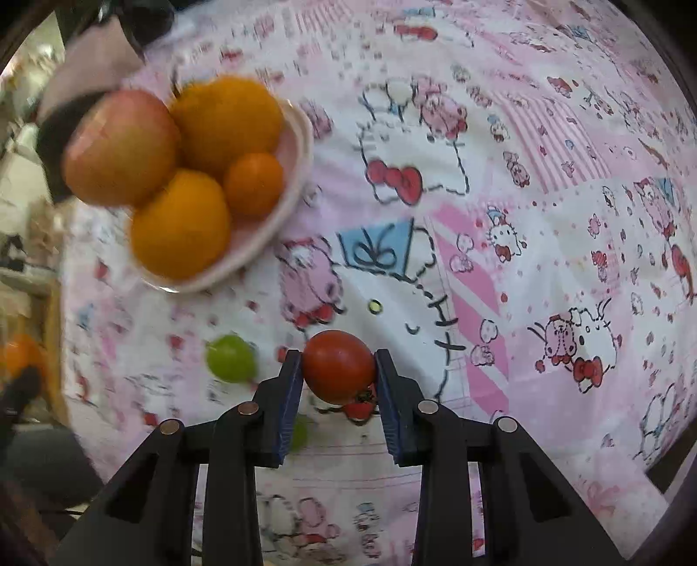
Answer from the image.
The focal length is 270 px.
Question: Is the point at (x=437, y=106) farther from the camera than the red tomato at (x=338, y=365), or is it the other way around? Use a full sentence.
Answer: Of the point at (x=437, y=106) and the red tomato at (x=338, y=365), the camera is farther from the point at (x=437, y=106).

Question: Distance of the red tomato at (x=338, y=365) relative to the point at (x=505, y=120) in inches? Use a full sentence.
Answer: In the real scene, the point at (x=505, y=120) and the red tomato at (x=338, y=365) are separated by 8.5 inches, point to point.

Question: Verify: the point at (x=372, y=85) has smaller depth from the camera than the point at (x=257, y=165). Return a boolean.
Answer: False

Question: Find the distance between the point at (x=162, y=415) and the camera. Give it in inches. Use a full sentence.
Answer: The depth of the point at (x=162, y=415) is 6.8 inches.

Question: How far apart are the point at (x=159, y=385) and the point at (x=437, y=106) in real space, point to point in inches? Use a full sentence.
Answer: Between the point at (x=159, y=385) and the point at (x=437, y=106), the distance is 12.9 inches.

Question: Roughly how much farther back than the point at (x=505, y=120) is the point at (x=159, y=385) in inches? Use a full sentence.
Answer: How much farther the point at (x=159, y=385) is than the point at (x=505, y=120) from the camera: 1.2 inches.

